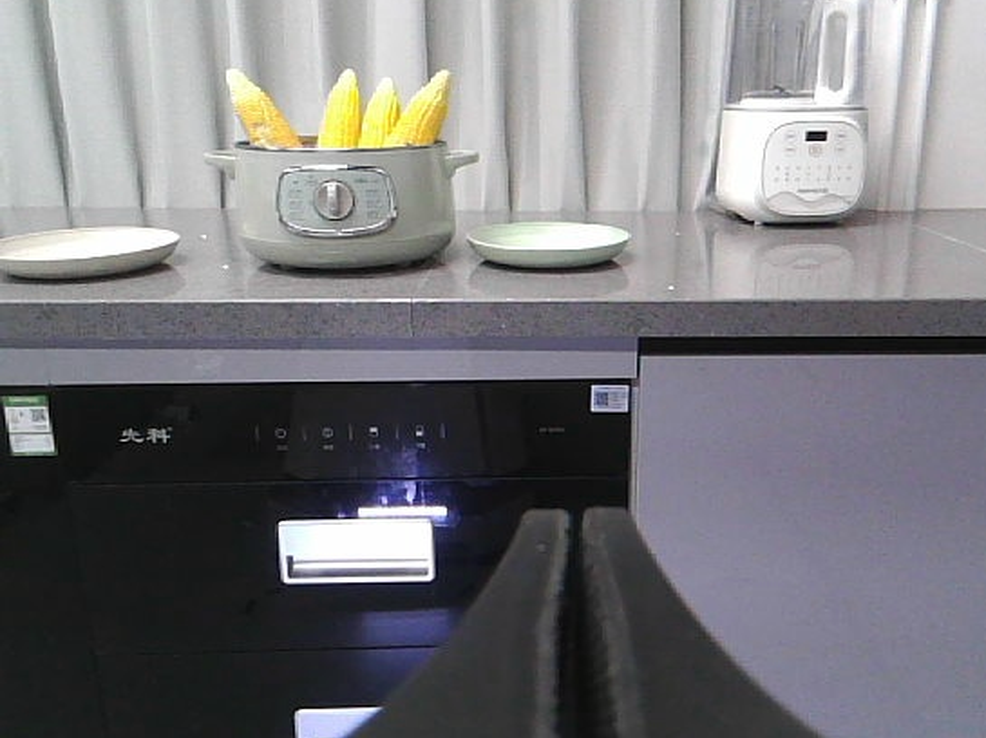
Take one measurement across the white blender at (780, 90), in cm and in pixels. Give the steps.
Actual span ≈ 21.5 cm
Edges: (724, 88), (863, 93)
Span in pixels = √((863 - 724)² + (93 - 88)²) = 139 px
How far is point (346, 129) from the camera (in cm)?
108.8
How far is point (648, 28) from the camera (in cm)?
139.4
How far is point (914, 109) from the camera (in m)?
1.44
